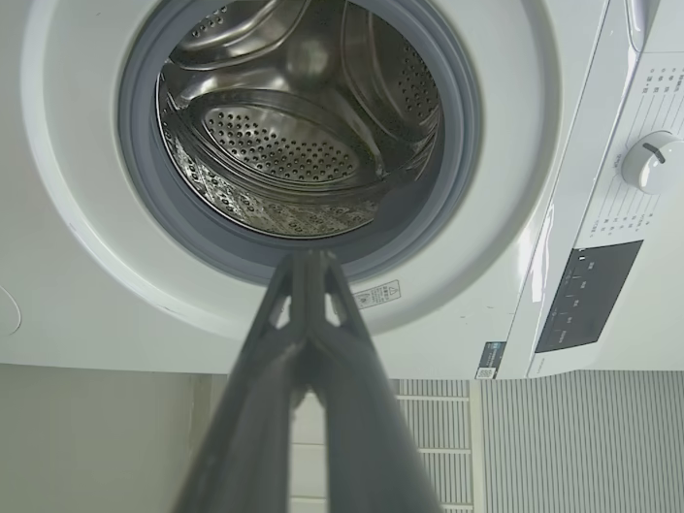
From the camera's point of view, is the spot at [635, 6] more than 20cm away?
Yes

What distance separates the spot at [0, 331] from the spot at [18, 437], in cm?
Somewhere around 29.6cm.

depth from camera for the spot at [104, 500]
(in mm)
1056mm or so.

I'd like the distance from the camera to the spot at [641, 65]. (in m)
Somewhere near 0.398m.

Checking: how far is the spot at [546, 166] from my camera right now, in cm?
45.1cm or so.

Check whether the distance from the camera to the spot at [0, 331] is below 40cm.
No

